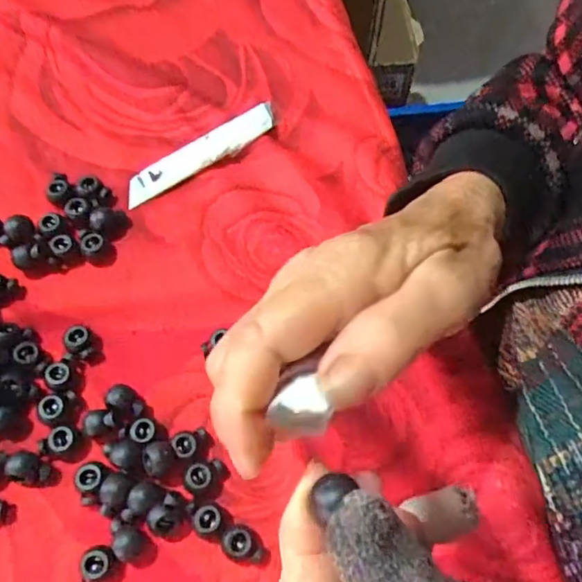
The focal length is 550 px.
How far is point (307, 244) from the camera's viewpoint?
31.1cm

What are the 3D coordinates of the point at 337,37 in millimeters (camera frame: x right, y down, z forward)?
(32, -177, 382)

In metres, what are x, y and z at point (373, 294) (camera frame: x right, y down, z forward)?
(0.026, 0.001, 0.170)

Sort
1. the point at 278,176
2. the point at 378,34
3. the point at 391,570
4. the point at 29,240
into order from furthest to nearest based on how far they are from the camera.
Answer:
the point at 378,34
the point at 278,176
the point at 29,240
the point at 391,570

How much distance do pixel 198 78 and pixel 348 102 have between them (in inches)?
3.90

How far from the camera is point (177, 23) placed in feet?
1.24

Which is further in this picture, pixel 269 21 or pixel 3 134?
pixel 269 21

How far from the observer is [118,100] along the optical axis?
34.9 centimetres

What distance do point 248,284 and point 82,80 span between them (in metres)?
0.18

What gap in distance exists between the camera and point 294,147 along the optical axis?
13.29 inches

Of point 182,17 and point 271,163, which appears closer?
point 271,163

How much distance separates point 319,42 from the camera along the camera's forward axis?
1.259 ft

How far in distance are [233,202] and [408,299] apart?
7.02 inches

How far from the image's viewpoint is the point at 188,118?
1.121 feet

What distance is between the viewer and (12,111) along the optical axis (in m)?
0.34

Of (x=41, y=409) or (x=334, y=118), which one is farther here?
(x=334, y=118)

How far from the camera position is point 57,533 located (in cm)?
25.0

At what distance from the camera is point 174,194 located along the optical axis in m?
0.32

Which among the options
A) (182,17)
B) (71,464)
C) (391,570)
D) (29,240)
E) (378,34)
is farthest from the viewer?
(378,34)

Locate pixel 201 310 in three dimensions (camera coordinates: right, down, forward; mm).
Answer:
(-49, 11, 298)

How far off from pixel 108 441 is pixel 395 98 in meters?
0.63

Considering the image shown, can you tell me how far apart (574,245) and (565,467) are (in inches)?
3.79
